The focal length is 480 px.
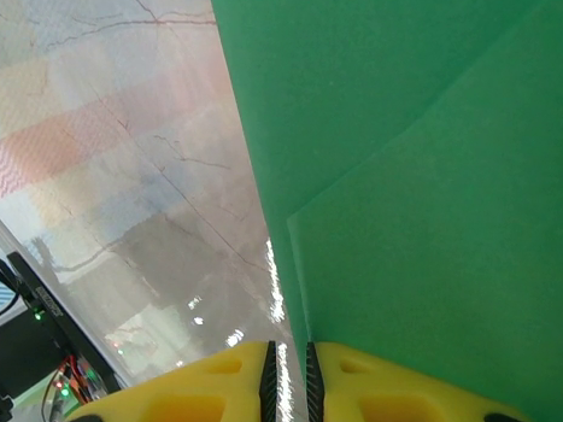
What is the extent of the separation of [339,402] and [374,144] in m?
0.04

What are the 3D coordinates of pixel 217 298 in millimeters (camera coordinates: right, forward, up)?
(-17, 128, -23)

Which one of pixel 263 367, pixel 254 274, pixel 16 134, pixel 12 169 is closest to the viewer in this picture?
pixel 263 367

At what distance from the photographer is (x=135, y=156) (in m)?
0.12

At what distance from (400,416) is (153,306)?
0.436 feet

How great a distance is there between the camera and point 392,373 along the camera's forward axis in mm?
75

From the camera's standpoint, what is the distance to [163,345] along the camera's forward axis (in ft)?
0.68

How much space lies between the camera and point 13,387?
41.1 centimetres

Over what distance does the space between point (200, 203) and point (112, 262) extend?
108 mm

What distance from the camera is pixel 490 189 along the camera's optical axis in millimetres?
50

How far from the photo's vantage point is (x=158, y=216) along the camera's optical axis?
0.13 meters

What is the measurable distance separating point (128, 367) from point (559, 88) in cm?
31.6

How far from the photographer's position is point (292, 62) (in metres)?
0.06

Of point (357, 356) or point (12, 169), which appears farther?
point (12, 169)

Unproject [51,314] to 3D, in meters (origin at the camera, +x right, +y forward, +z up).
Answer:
(-0.203, 0.422, -0.091)

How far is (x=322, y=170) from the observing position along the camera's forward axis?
2.63 inches

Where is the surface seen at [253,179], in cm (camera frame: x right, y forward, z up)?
(-0.5, 8.5, 0.6)

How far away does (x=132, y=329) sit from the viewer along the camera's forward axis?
0.787ft

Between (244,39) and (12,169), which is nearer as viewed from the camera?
(244,39)

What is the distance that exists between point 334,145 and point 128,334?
22.3 centimetres

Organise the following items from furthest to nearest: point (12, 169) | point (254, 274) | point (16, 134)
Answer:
1. point (12, 169)
2. point (16, 134)
3. point (254, 274)

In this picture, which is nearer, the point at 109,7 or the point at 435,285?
the point at 435,285
